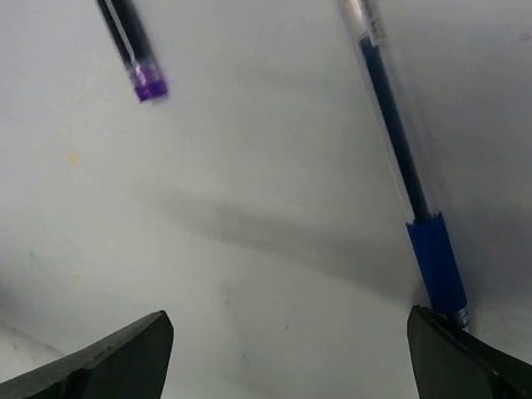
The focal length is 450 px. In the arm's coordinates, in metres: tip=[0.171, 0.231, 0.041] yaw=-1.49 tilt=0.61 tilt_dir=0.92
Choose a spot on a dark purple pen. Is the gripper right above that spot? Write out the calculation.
Dark purple pen: at (121, 17)
Spot straight below the gripper: (318, 289)
Gap right in the picture ~ -0.064 m
Gap up in the picture ~ 0.090 m
Picture right, in the arm's axes = (cos(yaw), sin(yaw)) = (cos(-1.49), sin(-1.49)) = (0.081, -0.997)
Picture up, in the arm's axes = (-sin(yaw), cos(yaw)) = (0.997, 0.081)
Move = gap right * picture right + gap up * picture up = -0.064 * (0.081, -0.997) + 0.090 * (0.997, 0.081) = (0.085, 0.071) m
Goal = tip + move = (0.171, 0.231) + (0.085, 0.071) = (0.256, 0.302) m
Length of the move = sqrt(0.085**2 + 0.071**2) = 0.111 m
Lined up (within 0.02 m)? 0.111 >= 0.02, so no
